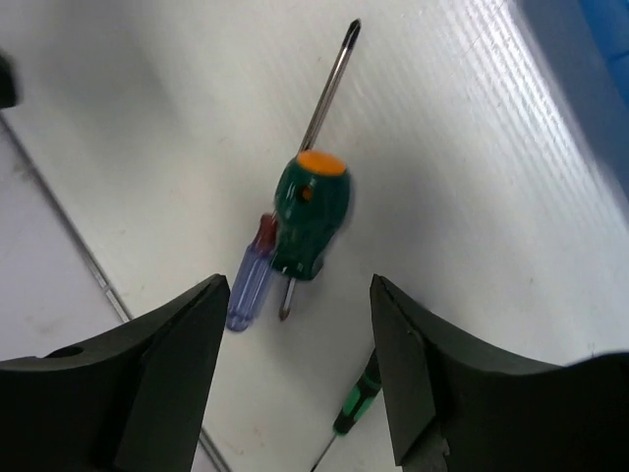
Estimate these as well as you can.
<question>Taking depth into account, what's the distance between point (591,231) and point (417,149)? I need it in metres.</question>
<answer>0.079 m</answer>
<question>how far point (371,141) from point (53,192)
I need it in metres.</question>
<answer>0.216 m</answer>
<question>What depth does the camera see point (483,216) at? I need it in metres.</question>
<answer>0.170 m</answer>
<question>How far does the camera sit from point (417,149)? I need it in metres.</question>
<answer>0.170 m</answer>
